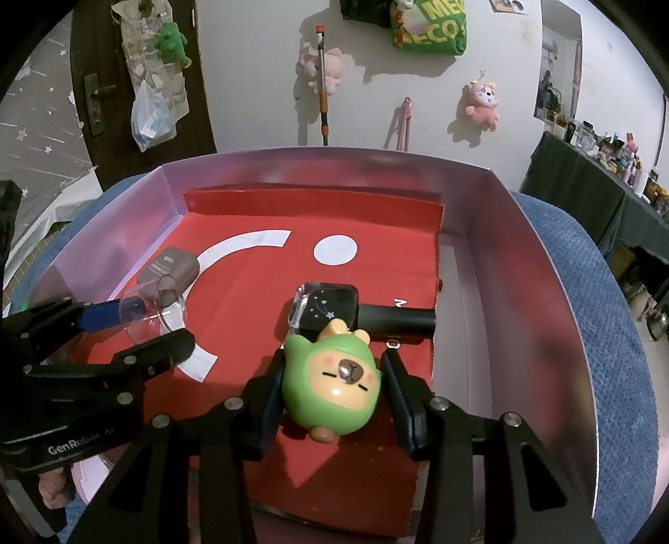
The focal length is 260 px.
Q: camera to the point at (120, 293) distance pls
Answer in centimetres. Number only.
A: 17.5
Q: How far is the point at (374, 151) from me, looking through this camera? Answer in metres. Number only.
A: 0.171
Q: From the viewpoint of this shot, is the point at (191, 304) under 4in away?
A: No.
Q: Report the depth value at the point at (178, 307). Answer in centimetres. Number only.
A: 16.2
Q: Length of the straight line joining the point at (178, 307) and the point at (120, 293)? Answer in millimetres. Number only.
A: 85
